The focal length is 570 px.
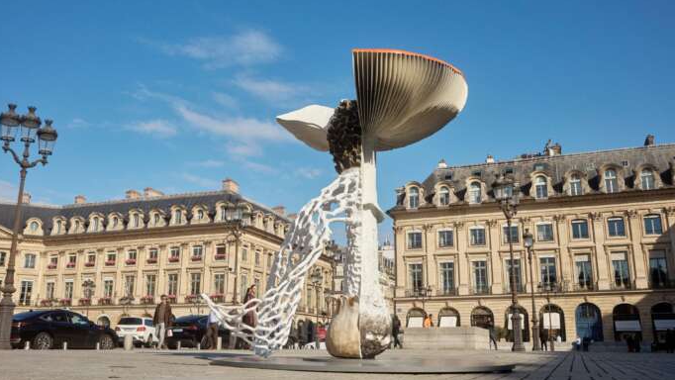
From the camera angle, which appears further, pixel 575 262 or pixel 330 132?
pixel 575 262

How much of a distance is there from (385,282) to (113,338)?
1111cm

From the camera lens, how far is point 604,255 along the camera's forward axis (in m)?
45.1

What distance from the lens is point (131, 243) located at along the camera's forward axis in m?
59.5

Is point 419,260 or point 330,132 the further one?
point 419,260

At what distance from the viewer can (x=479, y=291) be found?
47497 mm

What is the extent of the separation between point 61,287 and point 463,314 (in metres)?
42.3

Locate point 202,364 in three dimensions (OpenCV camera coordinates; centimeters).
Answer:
(-208, 269, 882)

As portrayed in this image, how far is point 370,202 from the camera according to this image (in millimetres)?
10338

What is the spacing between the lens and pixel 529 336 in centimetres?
4429

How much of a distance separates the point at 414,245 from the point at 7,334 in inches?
1535

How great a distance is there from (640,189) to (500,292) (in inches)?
542

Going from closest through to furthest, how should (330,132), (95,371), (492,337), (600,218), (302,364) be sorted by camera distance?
(95,371) < (302,364) < (330,132) < (492,337) < (600,218)

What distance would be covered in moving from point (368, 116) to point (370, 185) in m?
1.27

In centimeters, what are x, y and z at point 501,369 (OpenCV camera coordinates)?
(229, 251, 796)

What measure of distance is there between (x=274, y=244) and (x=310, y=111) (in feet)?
168

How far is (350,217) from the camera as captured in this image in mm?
10290

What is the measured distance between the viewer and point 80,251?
61.5m

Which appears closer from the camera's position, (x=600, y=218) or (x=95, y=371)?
(x=95, y=371)

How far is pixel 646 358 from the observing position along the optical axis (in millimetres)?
16619

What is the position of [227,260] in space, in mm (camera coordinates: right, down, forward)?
(-10486, 6725, 54326)

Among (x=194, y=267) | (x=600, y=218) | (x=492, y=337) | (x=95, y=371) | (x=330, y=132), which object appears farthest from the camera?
(x=194, y=267)

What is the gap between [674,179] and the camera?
4442 centimetres
